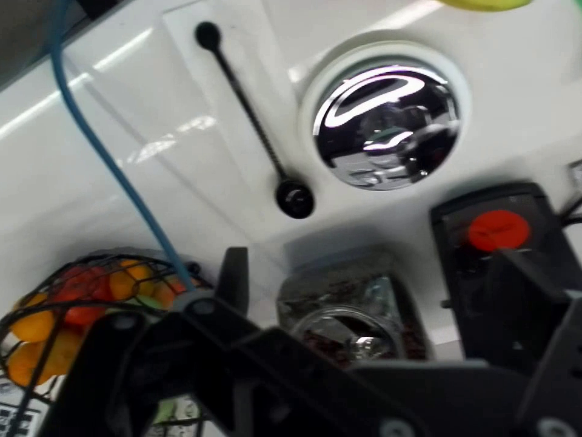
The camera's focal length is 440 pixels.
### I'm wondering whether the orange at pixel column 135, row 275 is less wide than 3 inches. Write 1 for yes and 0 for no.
1

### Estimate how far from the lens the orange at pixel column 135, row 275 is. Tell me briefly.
20.0 inches, roughly.

